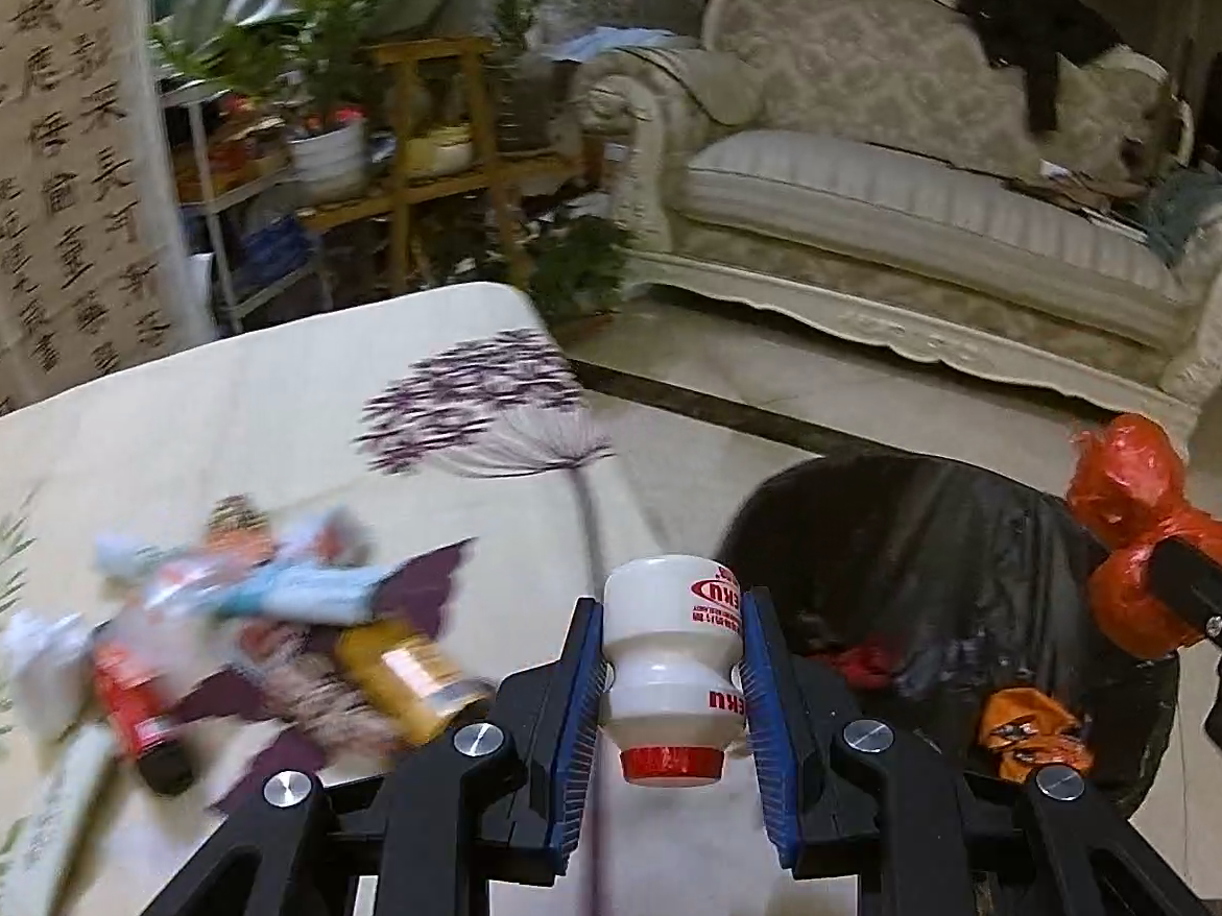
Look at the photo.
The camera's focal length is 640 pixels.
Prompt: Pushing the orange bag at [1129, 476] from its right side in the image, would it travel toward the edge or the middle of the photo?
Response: The middle

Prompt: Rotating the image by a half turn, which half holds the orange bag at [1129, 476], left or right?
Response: Left

